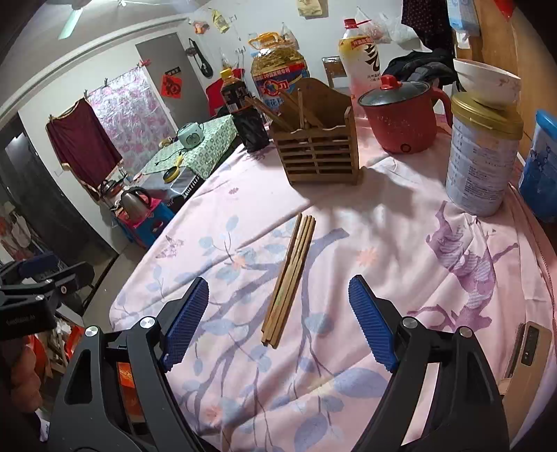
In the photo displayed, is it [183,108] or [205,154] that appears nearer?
[205,154]

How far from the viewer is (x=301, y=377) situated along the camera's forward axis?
0.194 metres

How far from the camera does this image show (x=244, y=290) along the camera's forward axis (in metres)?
0.303

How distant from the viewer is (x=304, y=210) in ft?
1.249

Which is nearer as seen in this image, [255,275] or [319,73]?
[255,275]

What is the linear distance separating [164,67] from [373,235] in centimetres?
322.1

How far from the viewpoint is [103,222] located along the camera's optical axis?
67.84 inches

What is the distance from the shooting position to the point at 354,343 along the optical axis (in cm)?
20.4

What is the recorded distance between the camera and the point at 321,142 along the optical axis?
345 mm

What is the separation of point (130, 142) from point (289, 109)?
93.34 inches

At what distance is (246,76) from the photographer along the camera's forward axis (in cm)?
240.9

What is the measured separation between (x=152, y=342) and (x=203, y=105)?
341.8cm

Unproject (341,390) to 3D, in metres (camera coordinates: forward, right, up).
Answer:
(0.169, 0.066, -0.179)

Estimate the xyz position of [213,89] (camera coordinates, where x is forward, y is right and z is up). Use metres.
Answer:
(2.516, -0.928, 1.879)

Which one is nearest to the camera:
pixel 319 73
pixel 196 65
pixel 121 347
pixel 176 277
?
pixel 121 347

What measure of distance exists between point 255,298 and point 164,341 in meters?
0.230

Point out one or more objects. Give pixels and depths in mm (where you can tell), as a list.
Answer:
- bench (400, 243): 270 mm
- white bowl (487, 82)
- tin (482, 156)
- large oil jug (278, 75): 488 mm
- dark sauce bottle (243, 111): 541 mm
- red pot (400, 120): 325 mm

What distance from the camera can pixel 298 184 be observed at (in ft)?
1.443
